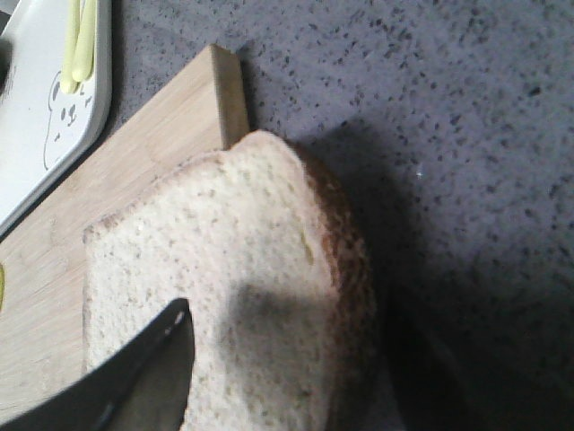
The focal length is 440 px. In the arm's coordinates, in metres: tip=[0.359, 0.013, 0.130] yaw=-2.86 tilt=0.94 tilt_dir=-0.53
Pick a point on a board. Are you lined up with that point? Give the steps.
Board: pixel (195, 114)
Where the gripper would land if lowered vertically: (295, 326)
Gap right in the picture: about -0.066 m
Gap up in the picture: about 0.089 m
Picture right, in the arm's axes = (cos(yaw), sin(yaw)) = (cos(-2.86), sin(-2.86)) = (-0.961, -0.278)
Picture up, in the arm's axes = (-sin(yaw), cos(yaw)) = (0.278, -0.961)
Move = gap right * picture right + gap up * picture up = -0.066 * (-0.961, -0.278) + 0.089 * (0.278, -0.961) = (0.088, -0.067) m
New position = tip + move = (0.359, 0.013) + (0.088, -0.067) = (0.447, -0.054) m
Distance to move = sqrt(0.088^2 + (-0.067)^2) = 0.111 m
Lined up (within 0.02 m)? 0.111 >= 0.02, so no
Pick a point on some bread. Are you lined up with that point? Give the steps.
Bread: pixel (246, 233)
Where the gripper would land if lowered vertically: (295, 326)
Gap right in the picture: about -0.015 m
Gap up in the picture: about 0.027 m
Picture right, in the arm's axes = (cos(yaw), sin(yaw)) = (cos(-2.86), sin(-2.86)) = (-0.961, -0.278)
Picture up, in the arm's axes = (-sin(yaw), cos(yaw)) = (0.278, -0.961)
Move = gap right * picture right + gap up * picture up = -0.015 * (-0.961, -0.278) + 0.027 * (0.278, -0.961) = (0.022, -0.022) m
New position = tip + move = (0.359, 0.013) + (0.022, -0.022) = (0.381, -0.009) m
Distance to move = sqrt(0.022^2 + (-0.022)^2) = 0.031 m
Lined up (within 0.02 m)? 0.031 >= 0.02, so no
